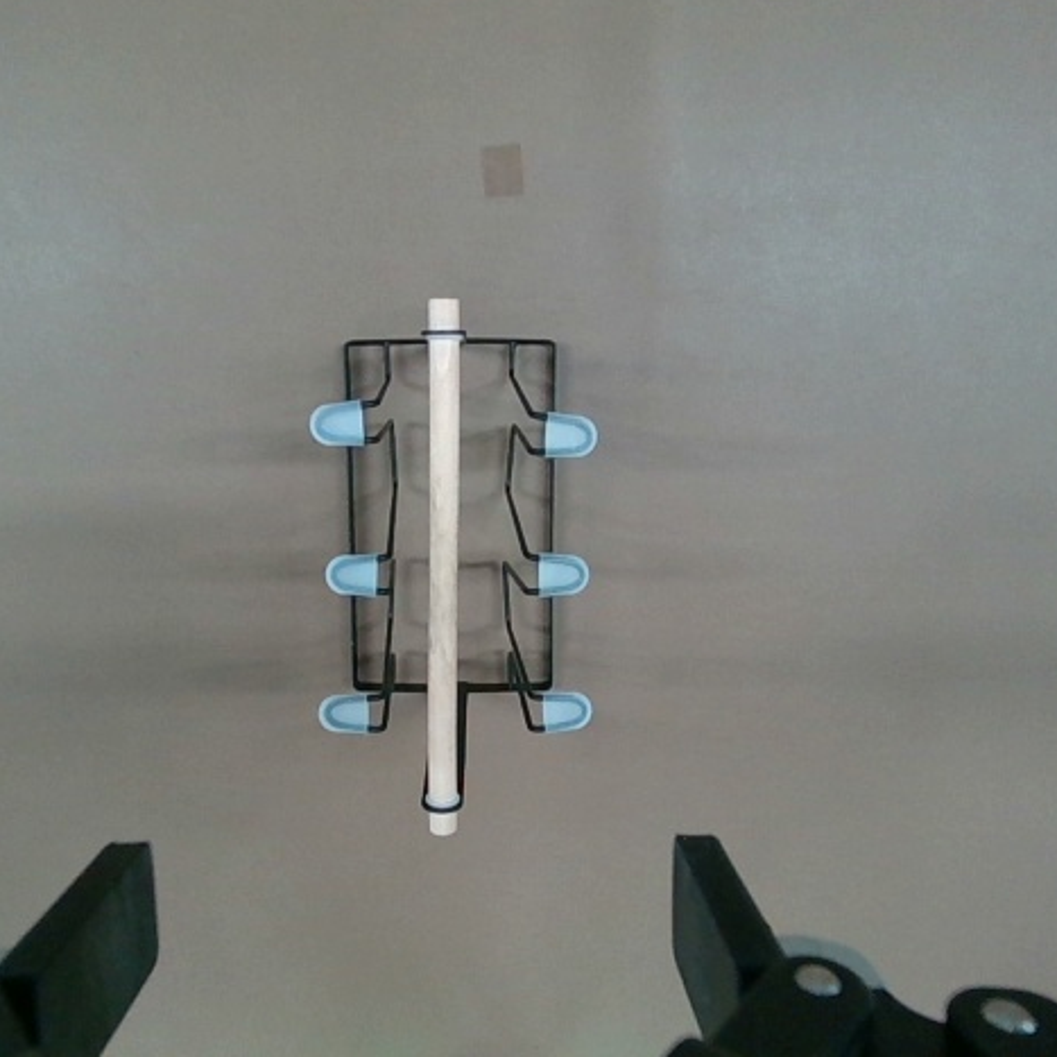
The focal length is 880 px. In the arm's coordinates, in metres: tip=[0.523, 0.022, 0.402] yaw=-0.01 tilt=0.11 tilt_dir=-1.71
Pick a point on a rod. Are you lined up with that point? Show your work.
Rod: pixel (444, 311)
Where the gripper would land: (458, 553)
Gap right in the picture: about -0.004 m
Gap up in the picture: about 0.109 m
Picture right, in the arm's axes = (cos(yaw), sin(yaw)) = (cos(-0.01), sin(-0.01)) = (1.000, -0.010)
Picture up, in the arm's axes = (-sin(yaw), cos(yaw)) = (0.010, 1.000)
Move = gap right * picture right + gap up * picture up = -0.004 * (1.000, -0.010) + 0.109 * (0.010, 1.000) = (-0.003, 0.109) m
New position = tip + move = (0.523, 0.022) + (-0.003, 0.109) = (0.520, 0.131) m
Distance to move = sqrt((-0.003)^2 + 0.109^2) = 0.109 m
Lined up (within 0.02 m)? 0.109 >= 0.02, so no
